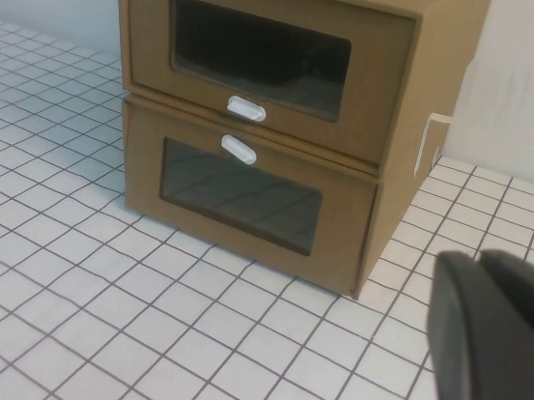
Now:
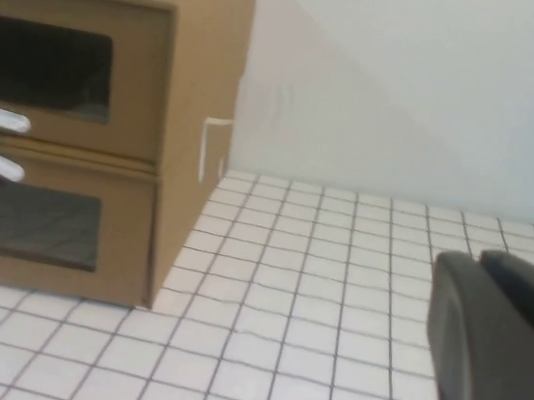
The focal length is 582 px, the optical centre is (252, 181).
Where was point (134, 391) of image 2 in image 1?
[339, 381]
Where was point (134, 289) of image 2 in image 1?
[344, 279]
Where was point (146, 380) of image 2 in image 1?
[350, 372]
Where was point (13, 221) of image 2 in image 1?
[242, 200]
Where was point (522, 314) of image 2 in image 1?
on the gripper
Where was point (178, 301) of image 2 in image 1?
[383, 297]
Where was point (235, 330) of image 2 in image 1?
hidden
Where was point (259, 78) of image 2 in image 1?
[490, 65]
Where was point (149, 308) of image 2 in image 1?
[355, 299]
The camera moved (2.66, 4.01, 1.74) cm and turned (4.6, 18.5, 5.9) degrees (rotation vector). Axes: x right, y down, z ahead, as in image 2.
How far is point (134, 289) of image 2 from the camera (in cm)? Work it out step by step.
Match in image 1: (344, 279)
Lens distortion: small
With the camera's turn undone = (344, 279) rotated by (-4.6, -18.5, -5.9) degrees = (167, 328)
Disparity in y = 328 - 289 = 39 px
Pixels from centre = 328 - 181 = 147 px
Depth = (focal length · move down - pixels from centre · move ahead) / disparity = (582 · 4.01 - 147 · 1.74) / 39 = (2333.82 - 255.78) / 39 = 2078.04 / 39 = 53.3 cm
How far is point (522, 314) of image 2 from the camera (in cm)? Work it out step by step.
Match in image 1: it moves with the camera, so can't triangulate
Depth by eye ≈ 7.9 cm
